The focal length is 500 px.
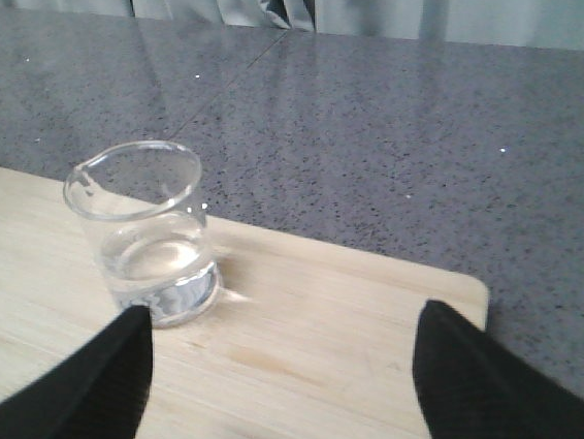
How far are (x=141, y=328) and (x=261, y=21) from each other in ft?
1.632

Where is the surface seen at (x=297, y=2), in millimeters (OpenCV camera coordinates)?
(6, -221, 510)

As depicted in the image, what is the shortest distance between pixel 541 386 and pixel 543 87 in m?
0.371

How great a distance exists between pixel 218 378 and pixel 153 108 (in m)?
0.276

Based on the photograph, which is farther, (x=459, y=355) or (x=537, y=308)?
(x=537, y=308)

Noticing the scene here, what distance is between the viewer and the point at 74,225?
10.19 inches

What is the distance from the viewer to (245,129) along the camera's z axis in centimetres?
36.8

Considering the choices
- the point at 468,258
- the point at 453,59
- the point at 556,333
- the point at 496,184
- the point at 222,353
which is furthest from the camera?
the point at 453,59

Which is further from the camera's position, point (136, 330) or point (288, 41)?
point (288, 41)

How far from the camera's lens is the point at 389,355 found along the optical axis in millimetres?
186

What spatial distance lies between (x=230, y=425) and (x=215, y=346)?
0.107 feet

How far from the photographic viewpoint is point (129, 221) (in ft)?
0.549

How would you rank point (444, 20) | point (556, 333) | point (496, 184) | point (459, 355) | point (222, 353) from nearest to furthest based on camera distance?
point (459, 355), point (222, 353), point (556, 333), point (496, 184), point (444, 20)

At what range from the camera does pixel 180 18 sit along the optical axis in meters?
0.572

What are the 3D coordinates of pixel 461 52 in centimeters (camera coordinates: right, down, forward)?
(15.5, -15.3, 45.9)

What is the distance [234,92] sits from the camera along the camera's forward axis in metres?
0.419

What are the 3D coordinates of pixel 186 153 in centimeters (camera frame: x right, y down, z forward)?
(-4.1, -2.5, 19.3)

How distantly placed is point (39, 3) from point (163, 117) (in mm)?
393

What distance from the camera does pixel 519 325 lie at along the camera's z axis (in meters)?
0.217

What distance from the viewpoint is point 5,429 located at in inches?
2.72

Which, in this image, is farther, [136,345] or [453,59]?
[453,59]

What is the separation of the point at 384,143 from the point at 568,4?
23.4cm

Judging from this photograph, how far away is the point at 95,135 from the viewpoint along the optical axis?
0.371 metres
